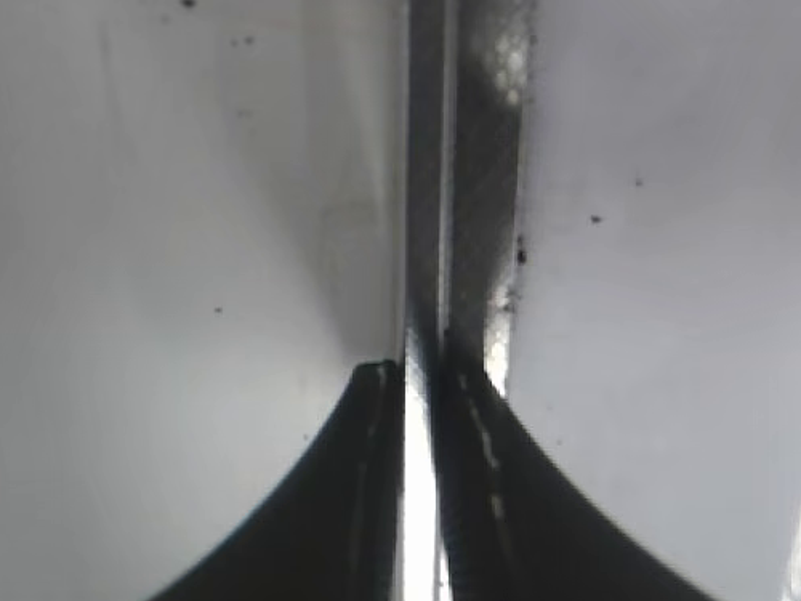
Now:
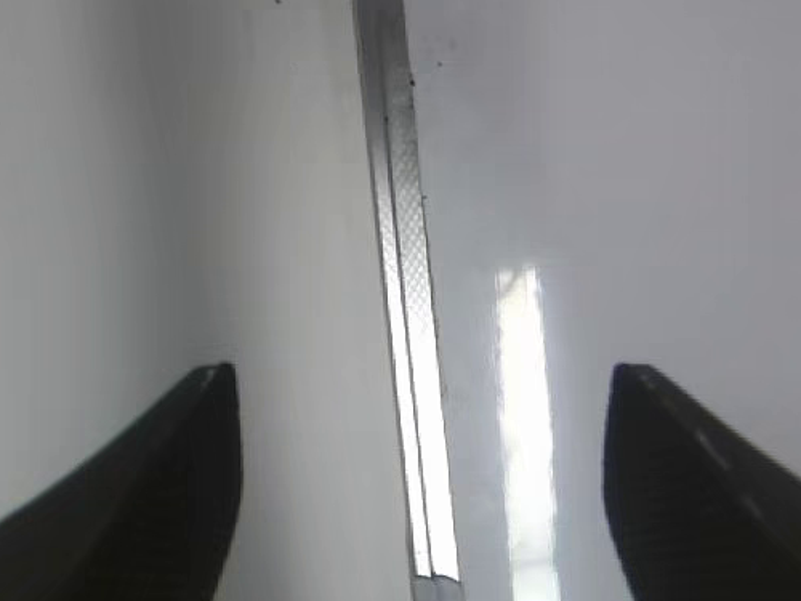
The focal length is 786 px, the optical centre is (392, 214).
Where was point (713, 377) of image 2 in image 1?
out of view
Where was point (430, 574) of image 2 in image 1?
out of view
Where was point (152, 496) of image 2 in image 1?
on the gripper
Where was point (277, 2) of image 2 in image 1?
[218, 14]
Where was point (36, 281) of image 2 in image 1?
out of view
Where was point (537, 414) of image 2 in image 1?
out of view
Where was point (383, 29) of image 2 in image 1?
[484, 108]
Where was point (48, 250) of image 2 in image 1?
out of view
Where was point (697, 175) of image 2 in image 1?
out of view
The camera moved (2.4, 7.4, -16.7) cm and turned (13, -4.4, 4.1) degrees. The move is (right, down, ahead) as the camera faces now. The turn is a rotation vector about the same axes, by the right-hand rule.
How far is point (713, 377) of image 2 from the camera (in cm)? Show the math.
Same point in image 1: out of view, so can't triangulate
Estimated depth ≈ 29.7 cm
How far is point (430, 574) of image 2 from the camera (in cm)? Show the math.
Same point in image 1: out of view, so can't triangulate
Estimated depth ≈ 31.1 cm
